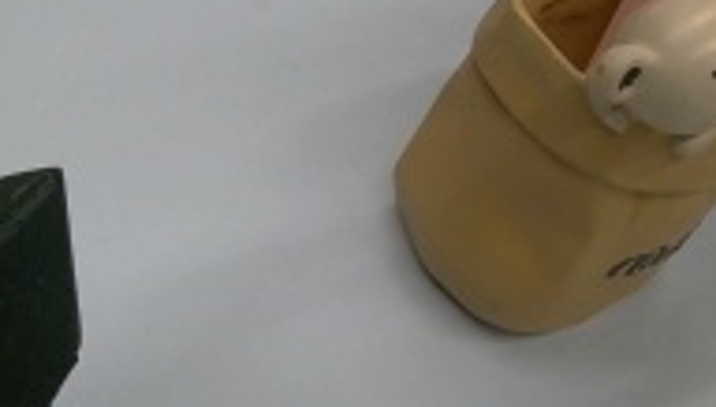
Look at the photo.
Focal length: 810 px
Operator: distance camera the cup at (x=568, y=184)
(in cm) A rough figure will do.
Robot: 17 cm
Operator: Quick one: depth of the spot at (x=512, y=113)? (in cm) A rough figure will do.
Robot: 18 cm
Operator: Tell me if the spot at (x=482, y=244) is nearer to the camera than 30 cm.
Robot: yes
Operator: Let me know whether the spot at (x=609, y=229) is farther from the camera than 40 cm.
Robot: no
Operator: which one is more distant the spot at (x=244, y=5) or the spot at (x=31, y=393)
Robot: the spot at (x=244, y=5)
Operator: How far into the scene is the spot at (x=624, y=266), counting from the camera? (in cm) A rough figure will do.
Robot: 19 cm
